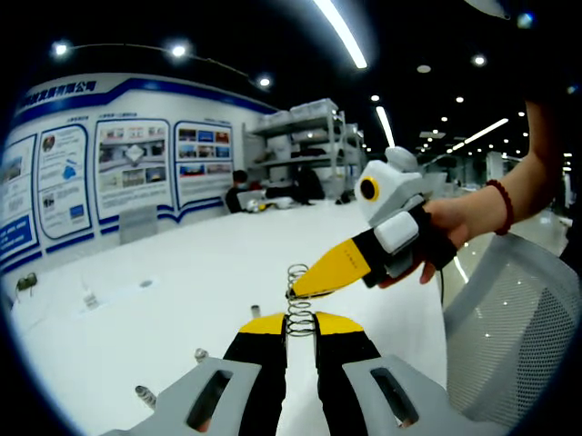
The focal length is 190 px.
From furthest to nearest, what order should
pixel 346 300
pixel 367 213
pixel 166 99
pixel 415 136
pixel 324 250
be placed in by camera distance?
pixel 415 136 > pixel 166 99 > pixel 324 250 > pixel 346 300 > pixel 367 213

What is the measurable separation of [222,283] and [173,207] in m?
2.073

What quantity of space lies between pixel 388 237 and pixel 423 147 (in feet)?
22.851

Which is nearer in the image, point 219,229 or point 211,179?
point 219,229

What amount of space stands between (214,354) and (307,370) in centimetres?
12.4

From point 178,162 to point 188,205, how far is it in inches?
22.30

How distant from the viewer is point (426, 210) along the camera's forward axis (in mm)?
155

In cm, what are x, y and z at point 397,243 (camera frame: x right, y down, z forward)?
(6.9, 1.4, 11.6)

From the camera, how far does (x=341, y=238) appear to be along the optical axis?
25.90 inches

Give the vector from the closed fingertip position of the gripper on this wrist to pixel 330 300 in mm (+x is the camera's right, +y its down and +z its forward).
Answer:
(58, 79, 202)

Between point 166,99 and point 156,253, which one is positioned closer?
point 156,253

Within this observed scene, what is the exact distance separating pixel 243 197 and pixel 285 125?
1.653m

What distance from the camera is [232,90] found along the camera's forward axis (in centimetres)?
243.4

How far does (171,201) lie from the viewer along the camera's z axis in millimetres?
1942

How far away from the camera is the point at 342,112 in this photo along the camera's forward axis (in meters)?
2.584

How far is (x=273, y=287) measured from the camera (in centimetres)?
37.5

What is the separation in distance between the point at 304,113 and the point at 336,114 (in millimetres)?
435

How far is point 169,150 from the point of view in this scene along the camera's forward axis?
5.936ft

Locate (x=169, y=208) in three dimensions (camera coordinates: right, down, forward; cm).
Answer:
(-149.3, -16.9, 193.3)

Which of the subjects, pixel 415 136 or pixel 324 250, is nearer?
pixel 324 250

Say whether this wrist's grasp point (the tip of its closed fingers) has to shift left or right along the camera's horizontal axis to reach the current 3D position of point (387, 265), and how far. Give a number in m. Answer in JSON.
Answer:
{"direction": "right", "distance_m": 0.063}

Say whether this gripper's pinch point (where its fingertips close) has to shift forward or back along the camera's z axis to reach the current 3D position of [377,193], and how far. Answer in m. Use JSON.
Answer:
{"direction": "forward", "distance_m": 0.072}

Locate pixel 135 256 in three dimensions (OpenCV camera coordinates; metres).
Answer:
(-0.622, 0.132, 0.547)

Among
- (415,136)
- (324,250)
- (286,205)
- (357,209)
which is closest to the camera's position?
(324,250)

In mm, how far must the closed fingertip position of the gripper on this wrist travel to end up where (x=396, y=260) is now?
79

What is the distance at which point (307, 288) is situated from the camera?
11.2 cm

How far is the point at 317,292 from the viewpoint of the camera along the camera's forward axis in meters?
0.111
